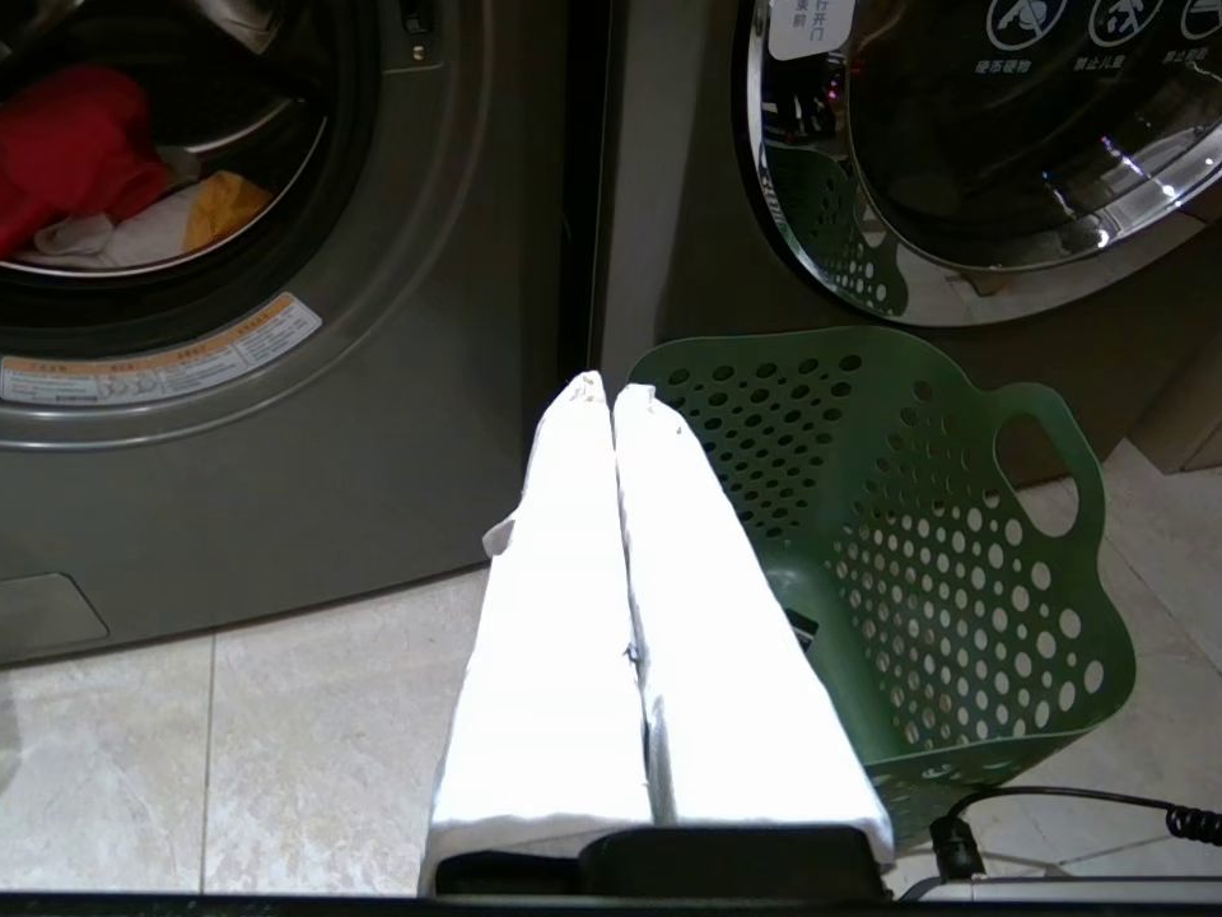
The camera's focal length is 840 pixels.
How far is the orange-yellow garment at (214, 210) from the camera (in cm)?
73.3
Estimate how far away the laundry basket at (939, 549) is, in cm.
63.2
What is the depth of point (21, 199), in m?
0.641
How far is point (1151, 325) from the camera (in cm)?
80.8
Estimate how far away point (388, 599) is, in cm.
89.0
